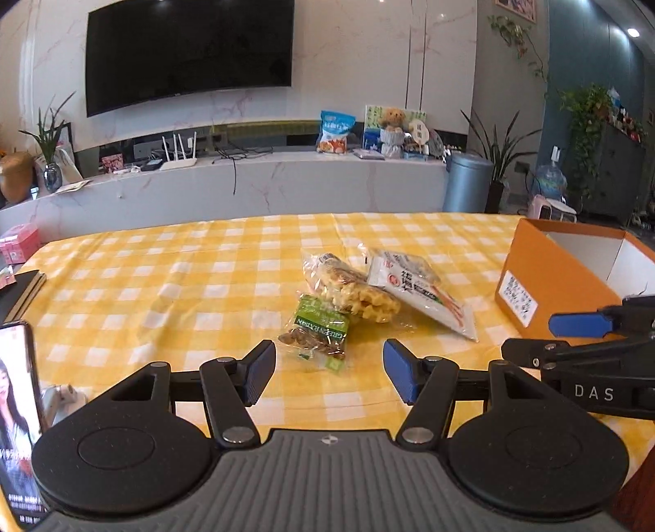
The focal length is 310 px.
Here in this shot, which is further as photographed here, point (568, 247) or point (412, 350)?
point (568, 247)

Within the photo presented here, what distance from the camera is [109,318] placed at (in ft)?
0.953

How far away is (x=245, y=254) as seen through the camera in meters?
0.424

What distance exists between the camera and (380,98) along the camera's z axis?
1543 millimetres

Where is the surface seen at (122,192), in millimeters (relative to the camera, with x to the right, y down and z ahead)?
(-1112, -439, 1323)

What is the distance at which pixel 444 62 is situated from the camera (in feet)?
4.721

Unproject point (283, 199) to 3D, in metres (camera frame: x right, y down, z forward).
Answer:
(-0.229, -0.386, 1.534)

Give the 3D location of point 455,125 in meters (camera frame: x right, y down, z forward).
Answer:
(0.834, -0.971, 1.683)

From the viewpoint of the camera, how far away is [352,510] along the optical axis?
41 mm

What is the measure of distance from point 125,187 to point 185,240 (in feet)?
4.171

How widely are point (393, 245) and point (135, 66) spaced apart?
168.2 centimetres

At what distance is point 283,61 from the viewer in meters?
1.270

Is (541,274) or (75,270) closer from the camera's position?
(541,274)

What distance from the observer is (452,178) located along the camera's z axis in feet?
4.945

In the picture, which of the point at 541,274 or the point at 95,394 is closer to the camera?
the point at 95,394

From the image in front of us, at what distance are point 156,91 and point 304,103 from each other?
0.836 metres

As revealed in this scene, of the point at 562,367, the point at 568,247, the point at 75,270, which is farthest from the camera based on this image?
the point at 75,270

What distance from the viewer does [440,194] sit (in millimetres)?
1653

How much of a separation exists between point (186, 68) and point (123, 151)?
65.7 cm

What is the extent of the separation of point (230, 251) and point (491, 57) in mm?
2133

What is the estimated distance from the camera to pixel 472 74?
148.9 centimetres

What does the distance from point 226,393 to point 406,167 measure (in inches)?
65.19

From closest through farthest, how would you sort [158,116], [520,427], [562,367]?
[520,427] < [562,367] < [158,116]
